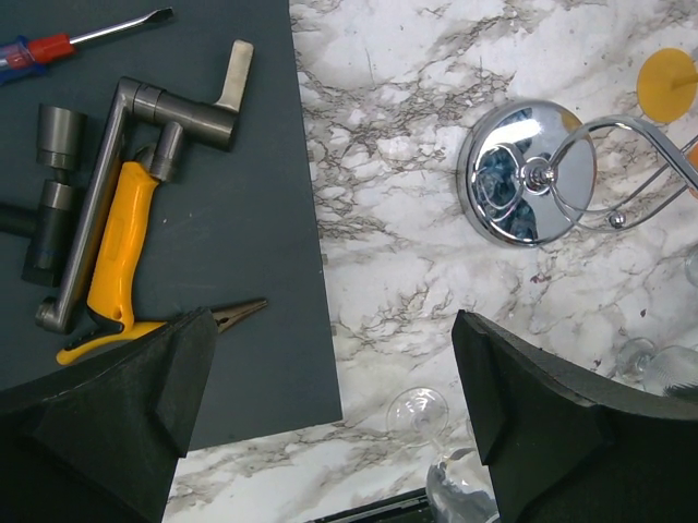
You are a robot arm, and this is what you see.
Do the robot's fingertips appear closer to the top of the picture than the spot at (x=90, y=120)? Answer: no
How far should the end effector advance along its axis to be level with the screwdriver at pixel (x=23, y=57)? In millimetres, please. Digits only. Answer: 211
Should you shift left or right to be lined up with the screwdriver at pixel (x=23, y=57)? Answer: left
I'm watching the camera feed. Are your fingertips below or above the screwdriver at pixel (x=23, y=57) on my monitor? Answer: below
